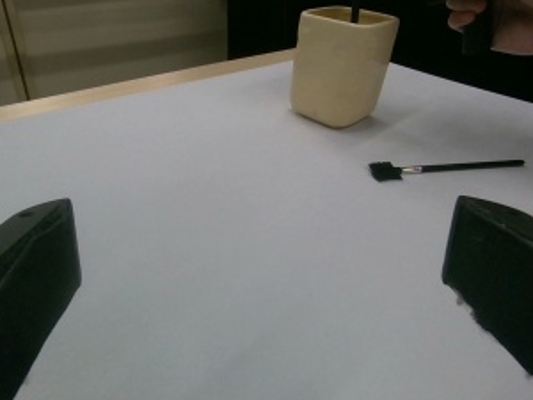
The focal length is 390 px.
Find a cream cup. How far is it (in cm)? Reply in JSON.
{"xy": [342, 64], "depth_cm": 38.3}
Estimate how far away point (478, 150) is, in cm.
39.8
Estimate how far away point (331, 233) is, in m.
0.281
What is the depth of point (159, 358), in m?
0.197
